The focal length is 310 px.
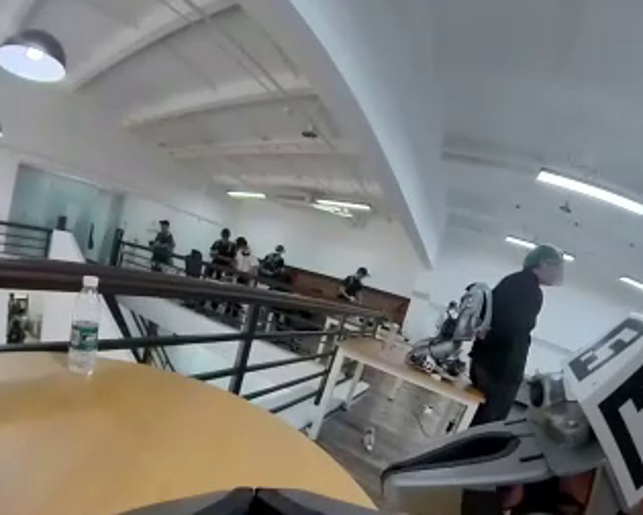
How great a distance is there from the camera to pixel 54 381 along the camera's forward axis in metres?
0.47

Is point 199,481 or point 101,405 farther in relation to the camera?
point 101,405

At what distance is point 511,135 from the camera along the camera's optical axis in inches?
150.71

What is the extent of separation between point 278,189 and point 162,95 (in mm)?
3009

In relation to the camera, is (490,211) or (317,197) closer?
(490,211)

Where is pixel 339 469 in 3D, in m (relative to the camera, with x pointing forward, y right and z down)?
(0.550, 0.057, 0.433)

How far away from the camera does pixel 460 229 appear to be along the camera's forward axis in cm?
637.1

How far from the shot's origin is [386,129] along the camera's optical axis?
2425 millimetres

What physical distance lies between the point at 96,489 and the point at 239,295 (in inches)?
42.64

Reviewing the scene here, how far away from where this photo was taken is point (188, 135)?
6122mm

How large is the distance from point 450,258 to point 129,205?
7.13 m

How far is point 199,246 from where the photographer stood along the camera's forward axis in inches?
262.01

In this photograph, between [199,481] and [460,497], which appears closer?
[460,497]

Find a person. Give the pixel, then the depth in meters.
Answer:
[515, 340], 1.831 meters

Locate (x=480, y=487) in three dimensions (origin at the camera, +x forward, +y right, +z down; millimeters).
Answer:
(134, 94, 117)

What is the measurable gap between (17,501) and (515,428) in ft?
1.72

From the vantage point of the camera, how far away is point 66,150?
4.83 meters

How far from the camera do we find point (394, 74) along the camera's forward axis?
2.36 m
